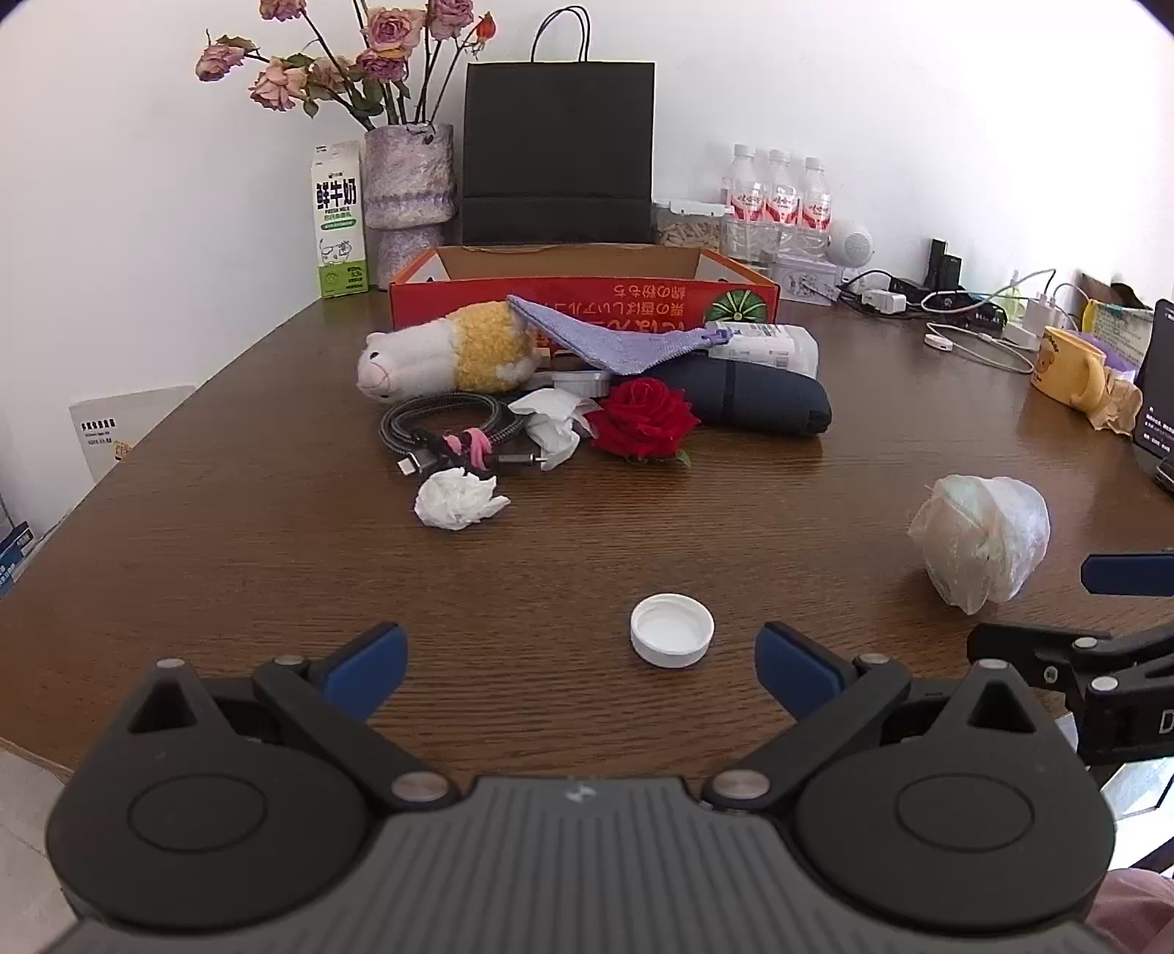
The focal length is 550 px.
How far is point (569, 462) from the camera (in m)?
0.305
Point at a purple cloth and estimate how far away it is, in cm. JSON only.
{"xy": [601, 349], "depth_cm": 31.5}
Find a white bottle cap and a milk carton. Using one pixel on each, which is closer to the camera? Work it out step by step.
White bottle cap: at (670, 624), depth ≈ 19.4 cm
Milk carton: at (340, 249), depth ≈ 67.6 cm
Compare the depths: 19.4 < 67.6
Answer: white bottle cap
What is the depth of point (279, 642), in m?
0.188
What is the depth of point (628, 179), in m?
0.642
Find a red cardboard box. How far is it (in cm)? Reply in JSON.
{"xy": [617, 286], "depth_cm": 41.6}
